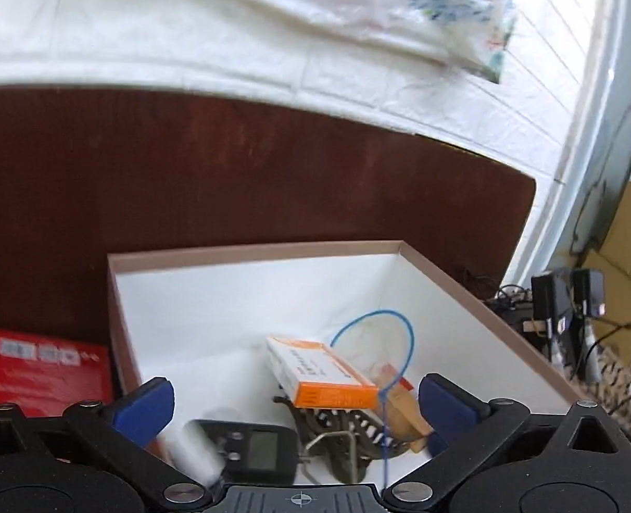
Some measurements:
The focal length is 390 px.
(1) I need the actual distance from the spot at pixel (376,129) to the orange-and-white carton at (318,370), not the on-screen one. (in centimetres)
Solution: 21.5
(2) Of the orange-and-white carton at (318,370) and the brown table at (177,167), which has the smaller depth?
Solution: brown table
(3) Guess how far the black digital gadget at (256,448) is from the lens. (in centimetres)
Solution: 23.3
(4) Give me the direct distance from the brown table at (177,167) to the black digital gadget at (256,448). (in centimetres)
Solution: 19.9
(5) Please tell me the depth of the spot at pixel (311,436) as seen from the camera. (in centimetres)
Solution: 26.7
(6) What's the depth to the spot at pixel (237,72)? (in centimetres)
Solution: 26.8
